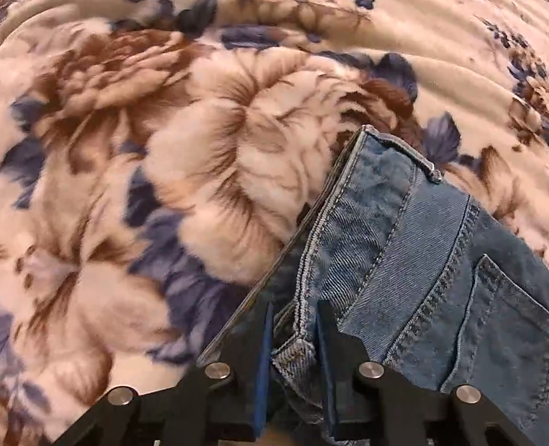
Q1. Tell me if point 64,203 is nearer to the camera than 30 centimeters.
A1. Yes.

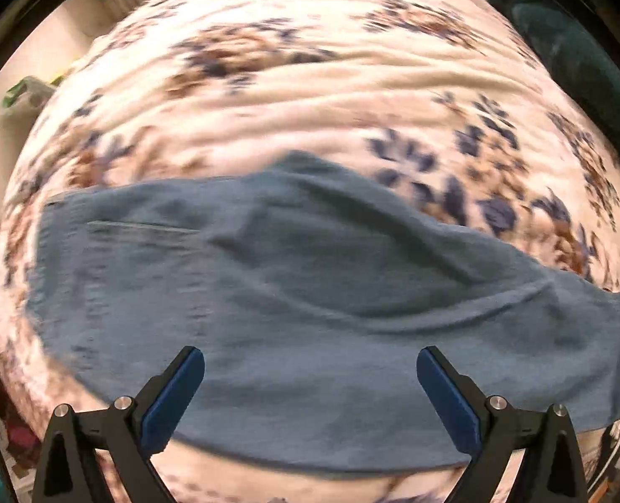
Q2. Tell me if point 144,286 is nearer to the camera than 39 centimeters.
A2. Yes.

